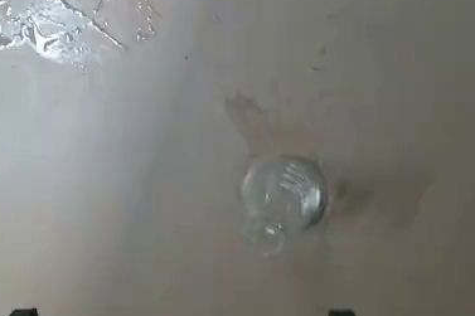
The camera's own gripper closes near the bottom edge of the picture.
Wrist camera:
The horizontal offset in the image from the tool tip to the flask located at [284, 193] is 0.085 metres right.
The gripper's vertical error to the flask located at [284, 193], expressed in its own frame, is 0.046 metres down.
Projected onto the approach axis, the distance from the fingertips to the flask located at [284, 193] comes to 0.391 metres.
